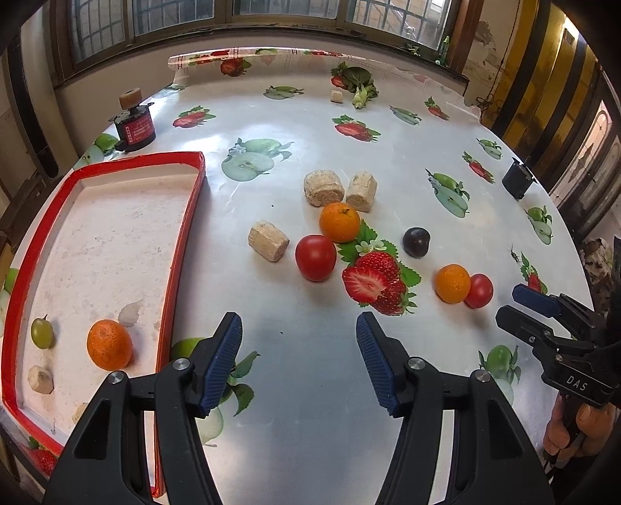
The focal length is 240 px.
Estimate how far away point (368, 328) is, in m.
0.097
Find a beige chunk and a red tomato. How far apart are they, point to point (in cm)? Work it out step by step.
Beige chunk: at (266, 239), depth: about 17.6 cm
Red tomato: at (315, 253), depth: about 17.0 cm
Difference in the image plane: about 3.7 cm
Depth difference = 17.6 - 17.0 = 0.6 cm
Total distance = sqrt(difference in the image plane^2 + depth difference^2) = sqrt(3.7^2 + 0.6^2) = 3.7 cm
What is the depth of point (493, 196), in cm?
30.0
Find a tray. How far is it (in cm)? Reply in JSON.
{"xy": [106, 248], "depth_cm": 17.6}
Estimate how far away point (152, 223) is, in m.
0.197
